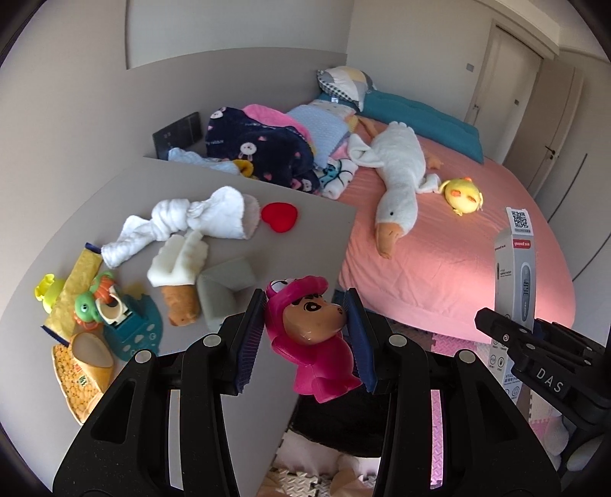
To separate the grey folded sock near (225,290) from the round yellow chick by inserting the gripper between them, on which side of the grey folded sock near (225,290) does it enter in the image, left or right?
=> right
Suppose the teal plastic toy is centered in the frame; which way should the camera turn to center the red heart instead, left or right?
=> right
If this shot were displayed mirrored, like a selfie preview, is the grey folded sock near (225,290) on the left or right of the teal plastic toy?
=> left
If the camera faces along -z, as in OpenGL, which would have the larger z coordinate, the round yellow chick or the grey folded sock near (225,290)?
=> the grey folded sock
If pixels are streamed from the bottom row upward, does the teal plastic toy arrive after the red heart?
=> no
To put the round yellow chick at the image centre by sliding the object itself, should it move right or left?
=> left
